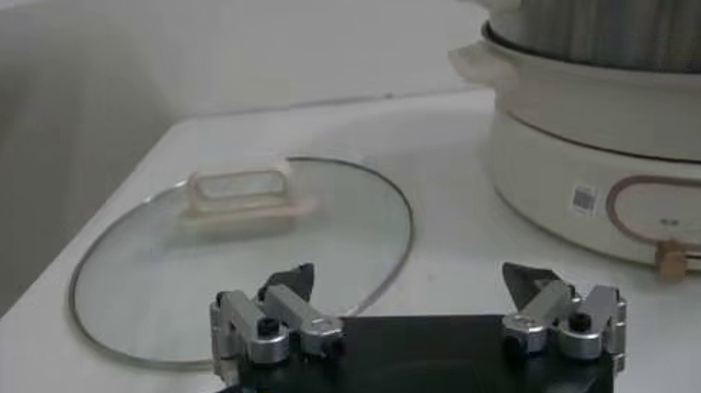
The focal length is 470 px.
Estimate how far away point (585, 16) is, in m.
0.28
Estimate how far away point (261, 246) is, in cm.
40.1
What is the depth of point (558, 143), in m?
0.33
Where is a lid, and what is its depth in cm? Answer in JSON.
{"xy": [321, 212], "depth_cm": 44.3}
